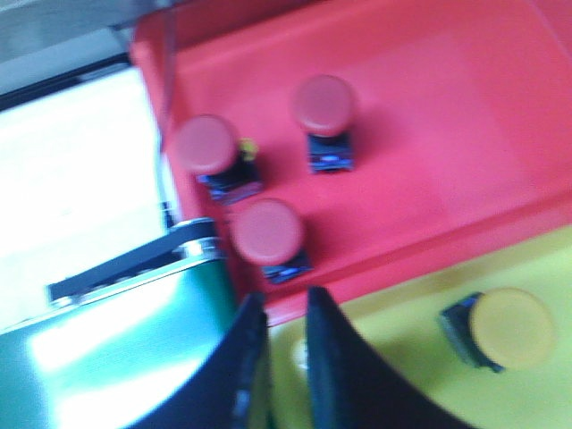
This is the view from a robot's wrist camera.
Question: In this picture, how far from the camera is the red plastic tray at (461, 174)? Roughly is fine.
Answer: Close to 316 millimetres.

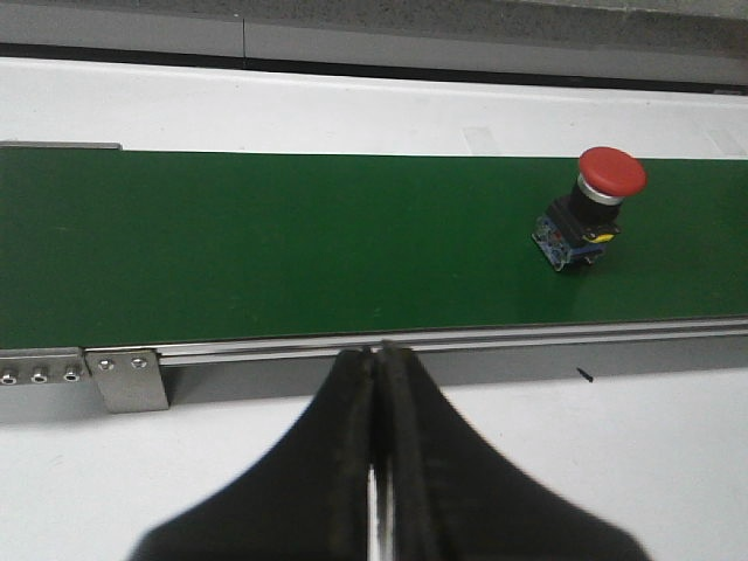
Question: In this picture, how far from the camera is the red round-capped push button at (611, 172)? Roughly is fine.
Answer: Close to 317 millimetres.

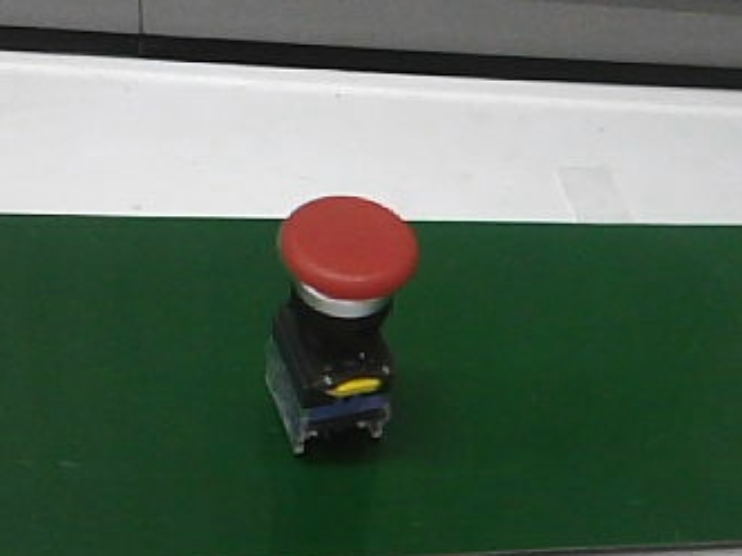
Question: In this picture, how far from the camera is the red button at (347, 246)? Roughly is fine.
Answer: Close to 294 millimetres.

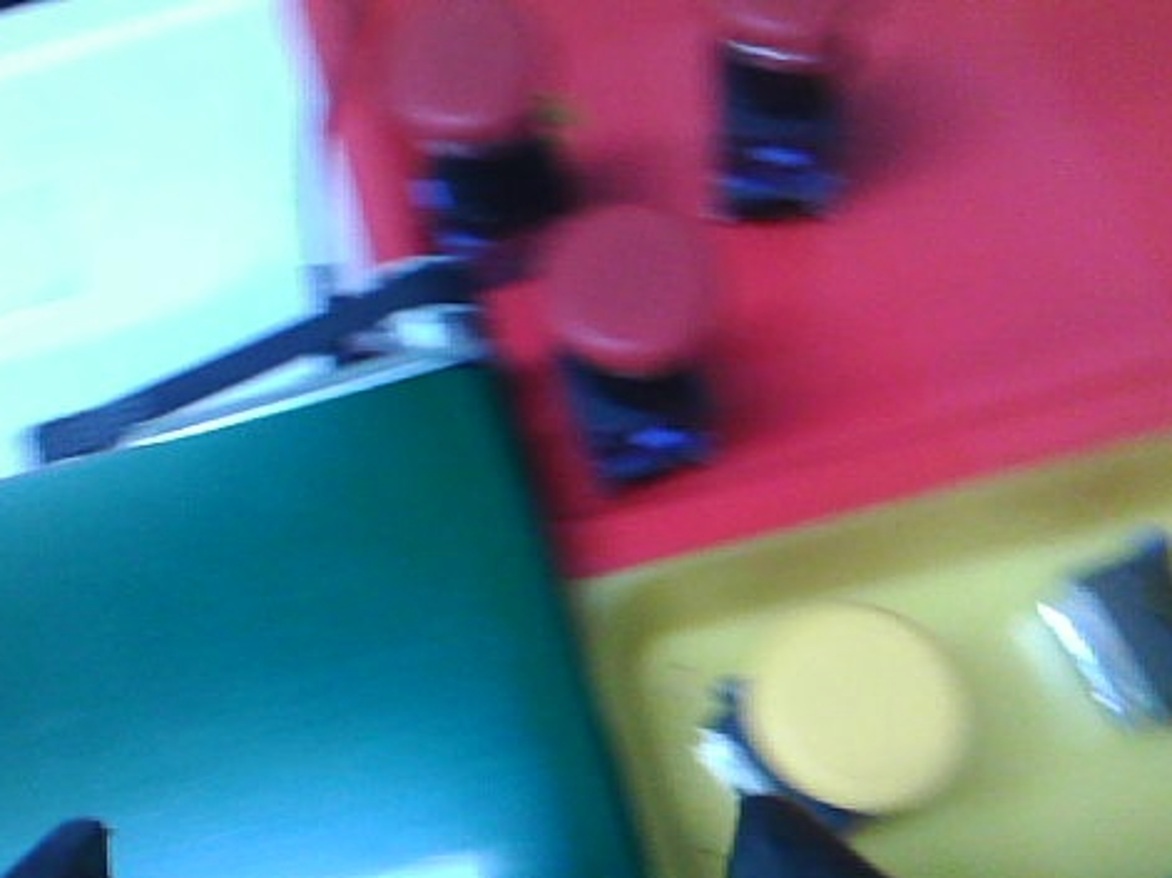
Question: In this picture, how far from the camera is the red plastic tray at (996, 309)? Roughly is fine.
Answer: Close to 325 millimetres.

